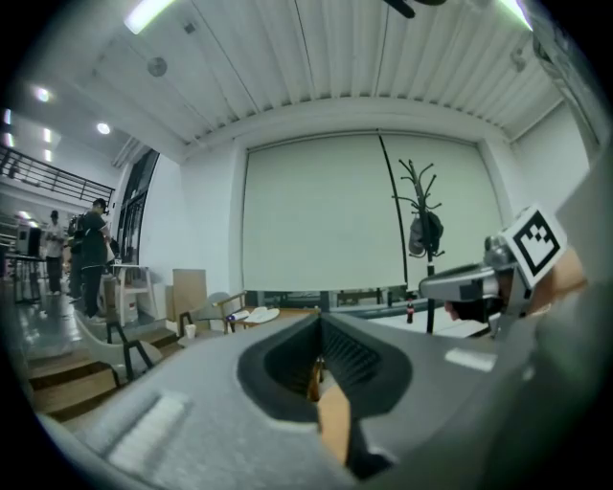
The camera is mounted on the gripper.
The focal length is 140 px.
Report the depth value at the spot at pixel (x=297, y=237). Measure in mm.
Its depth is about 1437 millimetres.
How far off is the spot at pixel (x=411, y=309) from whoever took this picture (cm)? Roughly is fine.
Estimated at 108 centimetres.
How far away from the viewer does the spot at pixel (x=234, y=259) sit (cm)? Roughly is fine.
Its depth is about 138 centimetres.
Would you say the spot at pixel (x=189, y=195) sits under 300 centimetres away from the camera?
yes
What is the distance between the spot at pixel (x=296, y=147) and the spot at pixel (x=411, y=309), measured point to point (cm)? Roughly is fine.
The distance is about 212 centimetres.
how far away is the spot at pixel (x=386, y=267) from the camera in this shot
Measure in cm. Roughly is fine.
It's roughly 128 centimetres from the lens.
